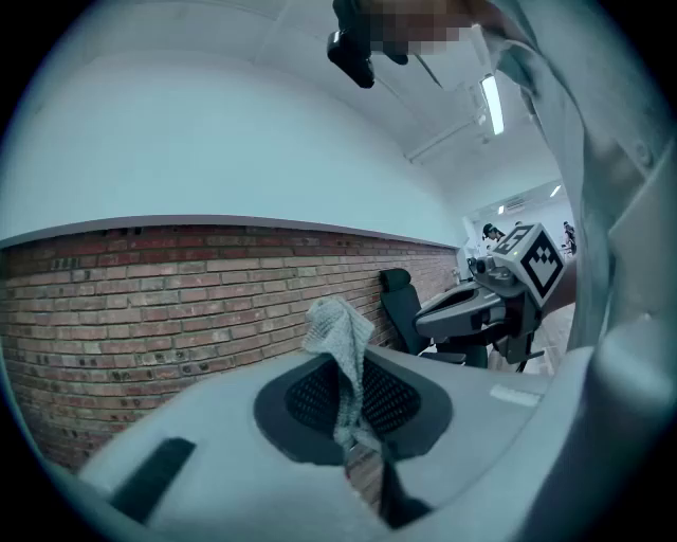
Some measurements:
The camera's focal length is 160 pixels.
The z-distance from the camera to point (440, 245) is 2.1 m.
